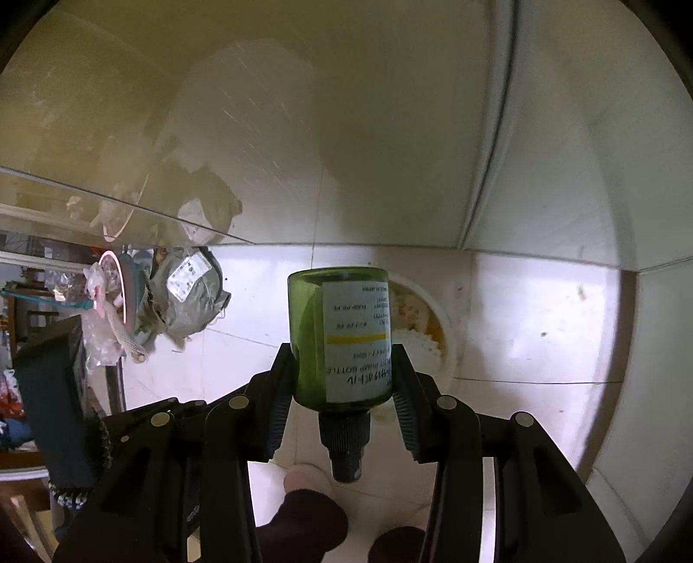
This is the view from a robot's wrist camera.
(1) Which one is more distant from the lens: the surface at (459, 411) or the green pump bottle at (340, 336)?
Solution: green pump bottle at (340, 336)
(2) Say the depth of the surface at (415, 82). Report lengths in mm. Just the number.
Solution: 66
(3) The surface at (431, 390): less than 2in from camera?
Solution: no
